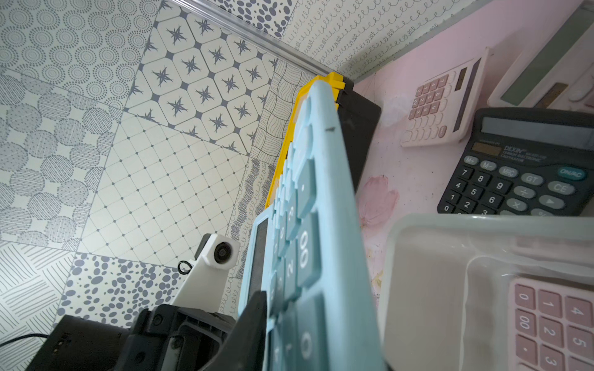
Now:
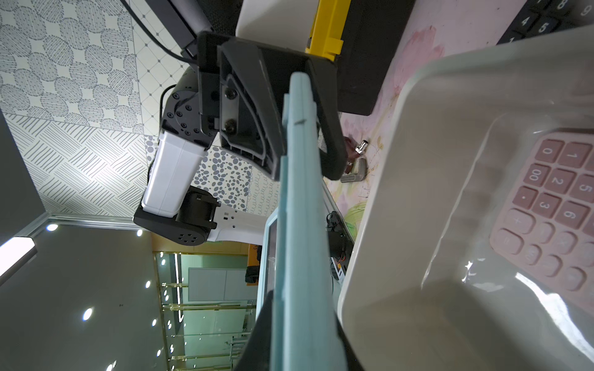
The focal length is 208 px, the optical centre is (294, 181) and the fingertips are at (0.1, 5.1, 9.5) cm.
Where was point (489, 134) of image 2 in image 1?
[467, 276]
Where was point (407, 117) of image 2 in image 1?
[399, 260]
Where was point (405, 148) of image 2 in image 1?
[402, 292]
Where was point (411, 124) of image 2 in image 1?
[404, 267]
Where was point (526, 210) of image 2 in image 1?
[535, 366]
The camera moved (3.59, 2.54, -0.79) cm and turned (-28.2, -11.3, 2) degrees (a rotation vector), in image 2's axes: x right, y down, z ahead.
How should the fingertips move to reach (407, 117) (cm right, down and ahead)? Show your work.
In image 1: (399, 260)
Lens distortion: small
Without the rotation = (399, 260) rotated by (28.2, 11.3, -2) degrees = (450, 152)
Shift in x = 450 − 407 = 43 px
Pixels from centre = 450 − 294 = 156 px
Depth = (focal length × move right − pixels from centre × move ahead) / shift = (208 × 3.59 − 156 × (-0.79)) / 43 = (746.72 − (-123.24)) / 43 = 869.96 / 43 = 20.2 cm
Right of the camera ≈ 11.0 cm
Down from the camera ≈ -5.8 cm
From the fingertips = (right, down, depth) − fingertips = (11.0, -5.8, 20.2) − (0.1, 5.1, 9.5) = (10.9, -10.9, 10.7) cm
Would closing now pinch that exact spot? no
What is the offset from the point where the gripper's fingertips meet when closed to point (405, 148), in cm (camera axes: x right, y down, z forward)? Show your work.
In image 1: (402, 292)
Lens distortion: small
Without the rotation = (402, 292) rotated by (28.2, 11.3, -2) degrees = (445, 182)
Shift in x = 445 − 405 = 40 px
Pixels from centre = 445 − 294 = 151 px
Depth = (focal length × move right − pixels from centre × move ahead) / shift = (208 × 3.59 − 151 × (-0.79)) / 40 = (746.72 − (-119.29)) / 40 = 866.01 / 40 = 21.7 cm
Right of the camera ≈ 11.6 cm
Down from the camera ≈ -3.2 cm
From the fingertips = (right, down, depth) − fingertips = (11.6, -3.2, 21.7) − (0.1, 5.1, 9.5) = (11.5, -8.3, 12.2) cm
Would closing now pinch that exact spot? no
